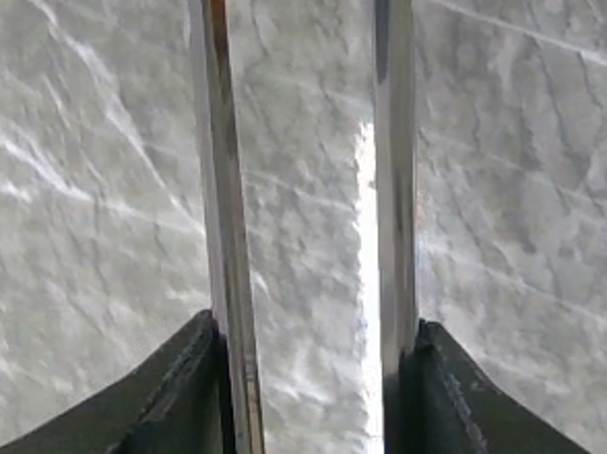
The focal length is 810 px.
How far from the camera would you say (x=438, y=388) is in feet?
0.352

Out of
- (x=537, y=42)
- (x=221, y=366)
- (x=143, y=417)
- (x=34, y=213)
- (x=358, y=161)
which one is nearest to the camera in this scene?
(x=143, y=417)

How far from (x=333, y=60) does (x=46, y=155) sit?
10.7 centimetres

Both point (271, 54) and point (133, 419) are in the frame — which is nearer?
point (133, 419)

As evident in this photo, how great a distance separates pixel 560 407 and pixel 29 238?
0.198 meters

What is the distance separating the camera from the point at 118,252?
0.963ft

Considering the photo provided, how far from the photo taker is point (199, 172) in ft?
0.915

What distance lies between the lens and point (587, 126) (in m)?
0.248

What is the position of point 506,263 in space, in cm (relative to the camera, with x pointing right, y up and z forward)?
(6.8, -1.2, 26.5)

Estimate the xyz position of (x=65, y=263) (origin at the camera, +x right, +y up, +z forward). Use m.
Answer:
(-0.086, -0.013, 0.299)

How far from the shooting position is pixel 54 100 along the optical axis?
0.283 meters

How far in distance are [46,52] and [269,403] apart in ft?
0.476

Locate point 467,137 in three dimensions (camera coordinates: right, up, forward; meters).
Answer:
(0.053, 0.029, 0.257)

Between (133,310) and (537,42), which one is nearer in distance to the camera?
(537,42)

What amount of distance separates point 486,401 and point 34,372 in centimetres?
25.1

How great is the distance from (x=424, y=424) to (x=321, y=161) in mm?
159

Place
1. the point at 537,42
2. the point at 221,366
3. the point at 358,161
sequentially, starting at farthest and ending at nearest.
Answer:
the point at 358,161 → the point at 537,42 → the point at 221,366

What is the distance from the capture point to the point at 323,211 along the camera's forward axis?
273 mm

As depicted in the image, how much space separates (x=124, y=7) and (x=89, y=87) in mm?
30

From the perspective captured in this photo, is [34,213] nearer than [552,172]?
No

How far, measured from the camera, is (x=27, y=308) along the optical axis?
1.009ft

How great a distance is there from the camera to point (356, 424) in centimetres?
29.2

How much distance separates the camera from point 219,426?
0.128m
